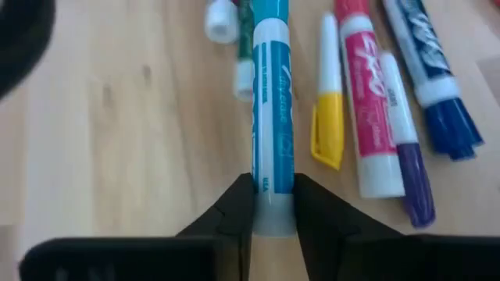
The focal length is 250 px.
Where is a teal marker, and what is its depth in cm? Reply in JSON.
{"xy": [273, 170], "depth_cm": 9.7}
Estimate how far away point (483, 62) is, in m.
0.132
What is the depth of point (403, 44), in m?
0.124
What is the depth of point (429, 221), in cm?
10.9
